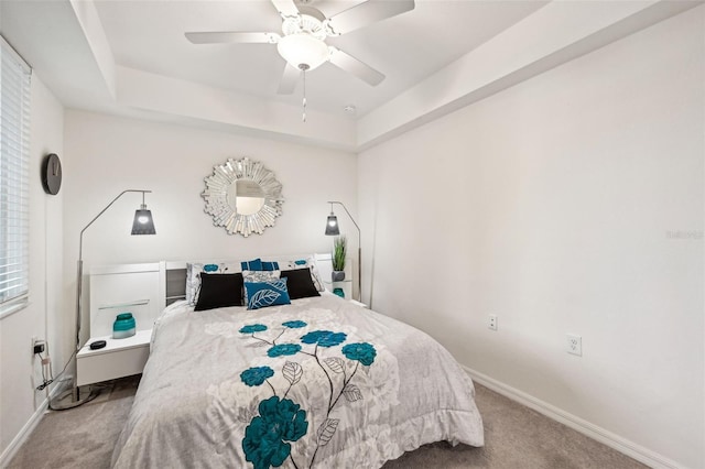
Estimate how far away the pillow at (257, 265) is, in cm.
314.6
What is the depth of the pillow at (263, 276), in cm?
290.5
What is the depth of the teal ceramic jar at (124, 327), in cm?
259.4
